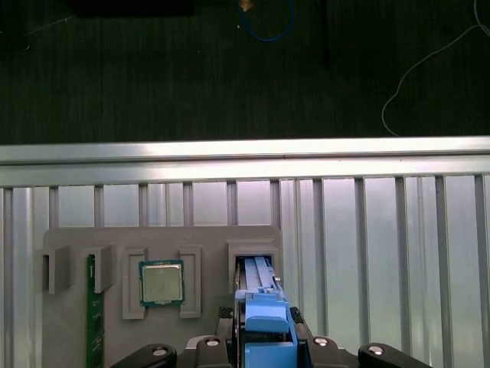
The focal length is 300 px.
Planning a pinch grasp on the processor chip: how wide is it?
~0.035 metres.
Say the depth of the processor chip.
~0.248 metres.
